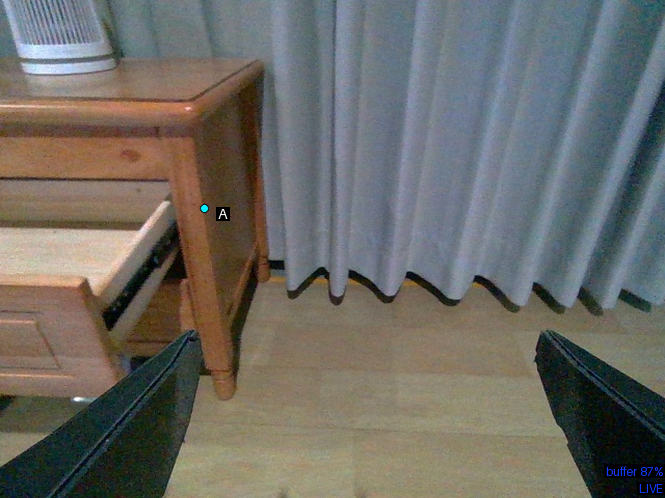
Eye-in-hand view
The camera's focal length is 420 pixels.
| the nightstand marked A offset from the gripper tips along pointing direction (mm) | 382 |
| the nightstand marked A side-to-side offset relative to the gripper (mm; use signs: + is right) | -164 |
